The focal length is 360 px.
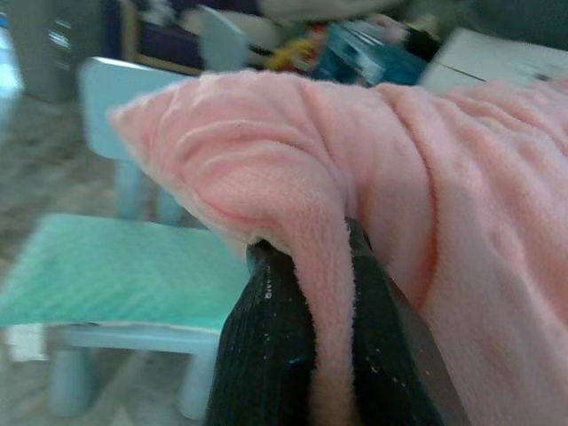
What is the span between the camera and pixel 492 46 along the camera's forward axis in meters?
0.91

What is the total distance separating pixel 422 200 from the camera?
0.10m

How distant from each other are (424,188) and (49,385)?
1.00 metres

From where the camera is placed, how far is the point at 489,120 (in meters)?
0.13

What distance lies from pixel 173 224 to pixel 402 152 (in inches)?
30.00

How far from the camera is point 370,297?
0.201ft

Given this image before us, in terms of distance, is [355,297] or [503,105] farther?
[503,105]

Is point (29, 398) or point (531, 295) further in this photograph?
point (29, 398)

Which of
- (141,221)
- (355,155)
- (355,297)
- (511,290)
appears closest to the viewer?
(355,297)

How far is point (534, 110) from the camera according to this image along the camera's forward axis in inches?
5.55

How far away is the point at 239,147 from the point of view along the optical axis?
94 mm

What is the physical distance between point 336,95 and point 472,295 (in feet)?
0.25

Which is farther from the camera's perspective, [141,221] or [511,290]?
[141,221]

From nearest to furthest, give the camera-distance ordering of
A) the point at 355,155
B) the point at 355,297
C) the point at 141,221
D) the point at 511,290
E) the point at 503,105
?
the point at 355,297
the point at 511,290
the point at 355,155
the point at 503,105
the point at 141,221

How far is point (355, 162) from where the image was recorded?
0.10 metres

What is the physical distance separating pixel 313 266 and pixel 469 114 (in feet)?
0.36

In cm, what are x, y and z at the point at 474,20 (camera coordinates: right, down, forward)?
(47.9, -49.0, 92.6)

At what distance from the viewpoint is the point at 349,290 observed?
0.199 ft

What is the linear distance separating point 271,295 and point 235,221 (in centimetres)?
2.4

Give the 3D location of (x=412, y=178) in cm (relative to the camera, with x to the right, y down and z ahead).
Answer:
(3.6, -0.9, 10.3)

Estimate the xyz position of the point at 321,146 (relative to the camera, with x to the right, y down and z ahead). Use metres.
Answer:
(0.010, -0.018, 0.102)

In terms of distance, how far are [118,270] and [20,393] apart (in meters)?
0.45

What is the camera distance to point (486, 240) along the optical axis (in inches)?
3.70
